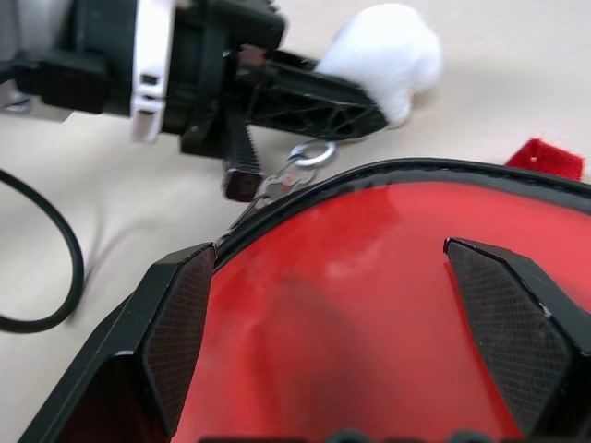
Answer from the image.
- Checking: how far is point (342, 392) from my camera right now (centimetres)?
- 9.7 centimetres
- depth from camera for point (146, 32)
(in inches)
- 4.4 inches
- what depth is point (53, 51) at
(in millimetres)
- 111 millimetres
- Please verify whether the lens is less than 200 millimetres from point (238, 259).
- yep
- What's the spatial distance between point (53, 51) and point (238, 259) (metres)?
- 0.087 metres
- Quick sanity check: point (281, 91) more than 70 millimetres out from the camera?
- yep
